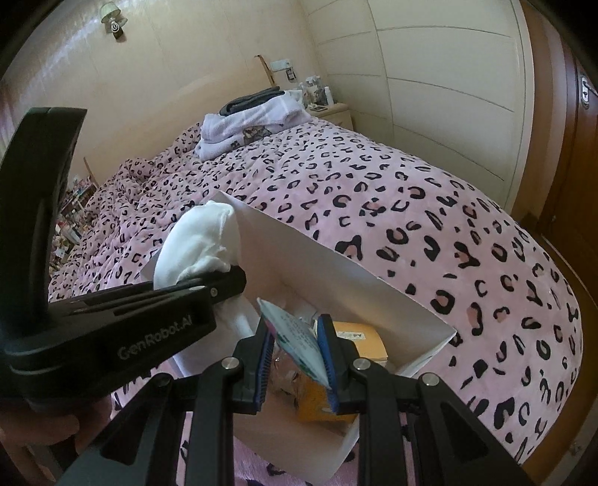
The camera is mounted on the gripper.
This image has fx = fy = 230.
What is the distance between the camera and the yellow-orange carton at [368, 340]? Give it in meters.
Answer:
0.150 meters
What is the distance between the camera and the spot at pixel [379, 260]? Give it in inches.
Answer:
12.1 inches
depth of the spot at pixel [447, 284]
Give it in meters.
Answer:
0.259 meters
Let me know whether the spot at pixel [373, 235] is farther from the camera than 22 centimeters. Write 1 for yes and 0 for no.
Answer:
1
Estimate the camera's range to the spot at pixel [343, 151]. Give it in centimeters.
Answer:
57.0 centimeters
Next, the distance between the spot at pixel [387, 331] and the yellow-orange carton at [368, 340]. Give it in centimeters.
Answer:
1.5 centimeters
